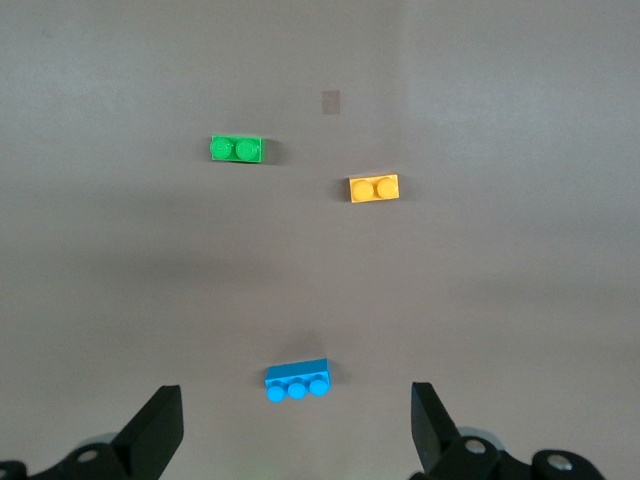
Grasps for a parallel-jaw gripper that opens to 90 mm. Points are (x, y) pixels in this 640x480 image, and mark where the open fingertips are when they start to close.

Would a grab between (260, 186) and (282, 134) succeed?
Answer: No

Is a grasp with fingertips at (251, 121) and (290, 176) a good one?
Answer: No

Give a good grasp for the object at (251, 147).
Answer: [[239, 129], [240, 168]]

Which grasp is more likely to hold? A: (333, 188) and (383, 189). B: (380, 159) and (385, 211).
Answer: B

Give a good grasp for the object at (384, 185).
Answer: [[370, 168], [374, 205]]

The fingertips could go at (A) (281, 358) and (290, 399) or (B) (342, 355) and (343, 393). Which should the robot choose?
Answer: A

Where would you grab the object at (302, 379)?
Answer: [[278, 356], [313, 396]]

